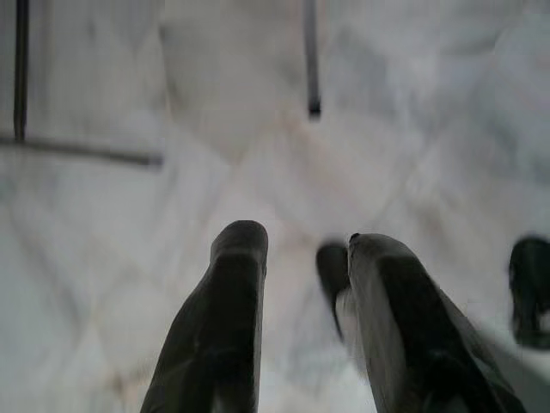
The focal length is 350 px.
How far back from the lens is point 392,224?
64.9 centimetres.
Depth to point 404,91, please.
65.4 centimetres.
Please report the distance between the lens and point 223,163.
69.3 centimetres.
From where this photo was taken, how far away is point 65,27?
83.4 centimetres.
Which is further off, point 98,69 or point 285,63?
Point 98,69.
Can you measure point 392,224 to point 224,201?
32.2 centimetres.
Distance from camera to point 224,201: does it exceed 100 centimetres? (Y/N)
N.
